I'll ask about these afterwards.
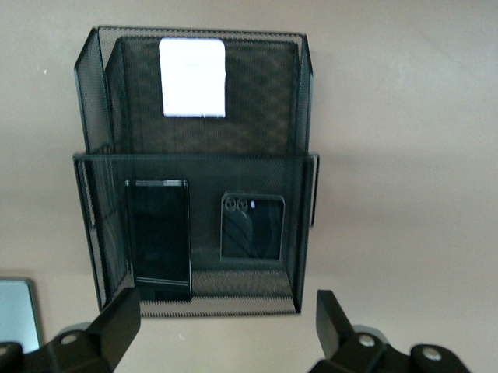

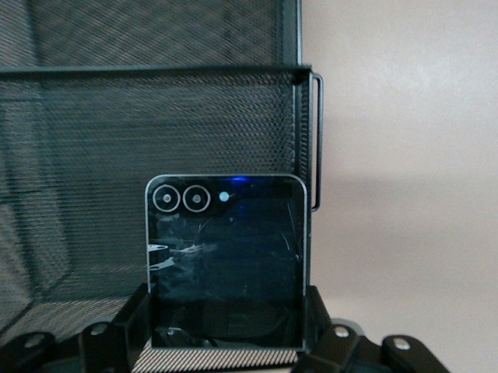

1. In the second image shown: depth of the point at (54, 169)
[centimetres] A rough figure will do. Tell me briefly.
Roughly 32cm from the viewpoint.
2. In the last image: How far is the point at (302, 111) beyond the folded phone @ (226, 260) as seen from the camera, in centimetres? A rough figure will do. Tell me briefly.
Roughly 5cm farther from the camera.
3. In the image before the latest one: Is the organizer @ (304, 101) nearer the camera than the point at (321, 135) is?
yes
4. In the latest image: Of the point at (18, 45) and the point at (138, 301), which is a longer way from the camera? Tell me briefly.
the point at (18, 45)
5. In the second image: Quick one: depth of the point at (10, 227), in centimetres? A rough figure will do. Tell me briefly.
The depth is 25cm.
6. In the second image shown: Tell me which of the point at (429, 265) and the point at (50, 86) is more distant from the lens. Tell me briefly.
The point at (429, 265) is further.
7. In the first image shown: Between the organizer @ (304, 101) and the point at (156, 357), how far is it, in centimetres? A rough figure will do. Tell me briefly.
Somewhere around 54cm.
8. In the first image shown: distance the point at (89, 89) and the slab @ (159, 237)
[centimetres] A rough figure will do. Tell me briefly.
Around 19cm, point to point.
